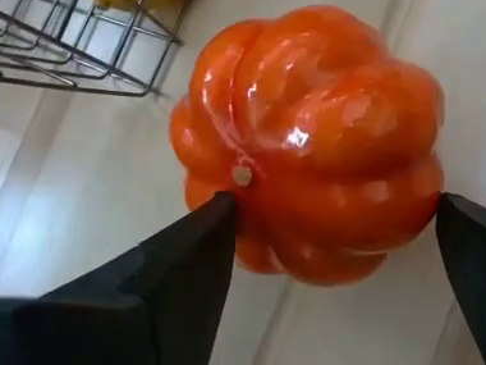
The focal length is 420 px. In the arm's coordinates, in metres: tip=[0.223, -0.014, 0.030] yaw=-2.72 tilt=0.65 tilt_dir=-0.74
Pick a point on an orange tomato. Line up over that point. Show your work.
Orange tomato: at (310, 115)
Going straight down, the gripper lands at: (338, 210)
Gap right in the picture ≈ 0.000 m
Gap up in the picture ≈ 0.017 m
Picture right, in the arm's axes = (cos(yaw), sin(yaw)) = (cos(-2.72), sin(-2.72)) = (-0.912, -0.409)
Picture up, in the arm's axes = (-sin(yaw), cos(yaw)) = (0.409, -0.912)
Move = gap right × picture right + gap up × picture up = 0.000 × (-0.912, -0.409) + 0.017 × (0.409, -0.912) = (0.007, -0.016) m
Target = tip + move = (0.223, -0.014) + (0.007, -0.016) = (0.230, -0.030) m
Distance to move = √(0.007² + (-0.016)²) = 0.017 m
Lined up already (within 0.02 m)? 0.017 < 0.02, so yes
